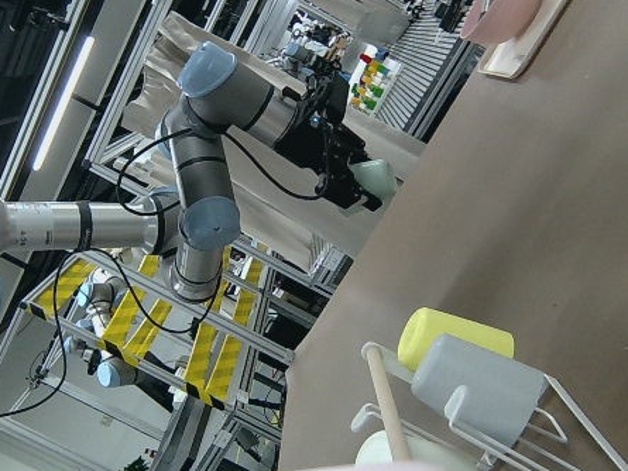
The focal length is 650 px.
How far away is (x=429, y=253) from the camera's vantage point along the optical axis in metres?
1.205

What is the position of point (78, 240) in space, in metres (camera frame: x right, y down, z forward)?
(-0.426, 0.009, 1.161)

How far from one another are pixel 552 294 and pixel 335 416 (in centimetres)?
60.2

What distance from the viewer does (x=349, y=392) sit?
47.92 inches

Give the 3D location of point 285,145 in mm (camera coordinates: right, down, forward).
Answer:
(-40, -126, 913)

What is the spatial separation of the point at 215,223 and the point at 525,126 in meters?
0.530

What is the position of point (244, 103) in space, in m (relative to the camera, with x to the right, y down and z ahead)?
(-0.095, -0.181, 0.891)

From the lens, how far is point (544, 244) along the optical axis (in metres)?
0.813

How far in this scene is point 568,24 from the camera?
113.5cm

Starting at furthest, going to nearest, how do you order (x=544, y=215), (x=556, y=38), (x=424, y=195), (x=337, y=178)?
1. (x=424, y=195)
2. (x=556, y=38)
3. (x=337, y=178)
4. (x=544, y=215)

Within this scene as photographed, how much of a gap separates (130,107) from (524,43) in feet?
4.604

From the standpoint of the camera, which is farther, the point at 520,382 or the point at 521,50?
the point at 521,50

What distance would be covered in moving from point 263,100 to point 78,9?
2.963 ft

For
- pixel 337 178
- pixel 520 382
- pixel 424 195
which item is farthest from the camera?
pixel 424 195

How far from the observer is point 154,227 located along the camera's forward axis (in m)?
1.266

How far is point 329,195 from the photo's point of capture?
0.936m

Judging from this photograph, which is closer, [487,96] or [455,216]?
[455,216]

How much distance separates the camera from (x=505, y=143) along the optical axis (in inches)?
44.40

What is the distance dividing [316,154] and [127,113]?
1.502m

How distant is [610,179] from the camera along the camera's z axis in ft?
2.446

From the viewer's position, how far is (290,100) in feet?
3.007

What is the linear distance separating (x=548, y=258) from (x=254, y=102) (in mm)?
429

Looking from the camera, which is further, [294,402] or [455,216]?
[294,402]
